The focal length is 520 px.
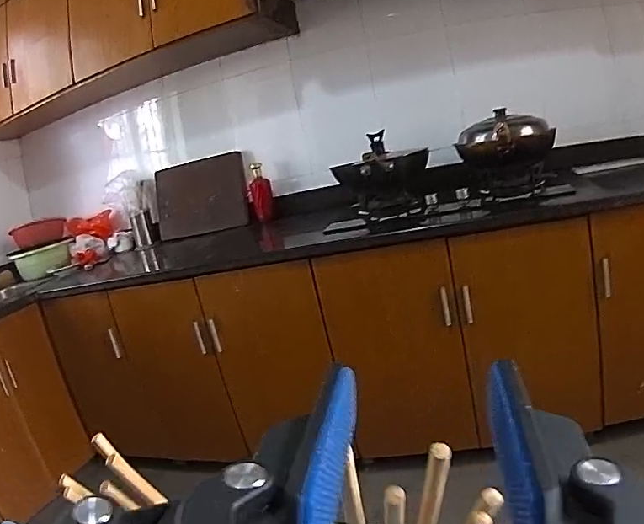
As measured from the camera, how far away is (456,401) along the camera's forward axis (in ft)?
4.63

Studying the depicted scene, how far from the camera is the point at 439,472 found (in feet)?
0.59

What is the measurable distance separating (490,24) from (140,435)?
1.95 metres

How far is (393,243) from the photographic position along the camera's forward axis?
4.392ft

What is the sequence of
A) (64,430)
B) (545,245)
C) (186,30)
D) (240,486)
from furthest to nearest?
(64,430) → (186,30) → (545,245) → (240,486)

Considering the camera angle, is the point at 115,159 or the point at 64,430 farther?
the point at 115,159

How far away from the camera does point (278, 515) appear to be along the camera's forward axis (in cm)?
8.3

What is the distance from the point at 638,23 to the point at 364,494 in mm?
1843

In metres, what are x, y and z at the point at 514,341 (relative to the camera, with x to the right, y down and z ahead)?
(0.511, 0.218, 1.318)

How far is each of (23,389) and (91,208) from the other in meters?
0.96

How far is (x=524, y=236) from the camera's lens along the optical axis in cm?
124.1

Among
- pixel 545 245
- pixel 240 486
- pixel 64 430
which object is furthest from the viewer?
pixel 64 430

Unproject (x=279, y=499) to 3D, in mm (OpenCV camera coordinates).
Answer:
(-9, 42, 86)

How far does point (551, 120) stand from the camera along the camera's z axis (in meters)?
1.64

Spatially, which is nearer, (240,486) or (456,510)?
(240,486)

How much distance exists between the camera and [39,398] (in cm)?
169.6

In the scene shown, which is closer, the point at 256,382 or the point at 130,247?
the point at 256,382

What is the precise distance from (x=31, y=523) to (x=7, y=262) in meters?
1.24

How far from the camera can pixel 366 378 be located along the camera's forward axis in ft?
4.80

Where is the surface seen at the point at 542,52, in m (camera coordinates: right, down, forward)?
(0.749, -0.739, 1.597)

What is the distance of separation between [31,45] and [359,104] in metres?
1.39

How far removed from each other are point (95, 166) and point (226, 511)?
2.45 meters

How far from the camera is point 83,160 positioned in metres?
2.25
